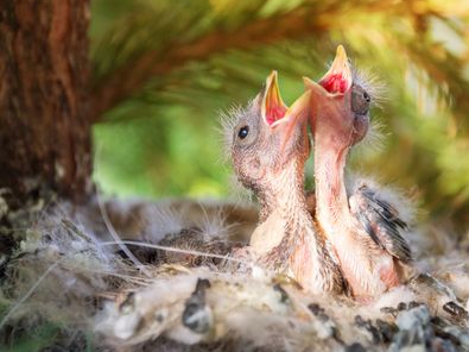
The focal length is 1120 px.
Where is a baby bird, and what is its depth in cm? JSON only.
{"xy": [363, 208], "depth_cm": 25.2}
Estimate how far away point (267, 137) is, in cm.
25.2
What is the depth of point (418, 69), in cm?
27.0
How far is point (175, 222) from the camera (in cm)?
28.2
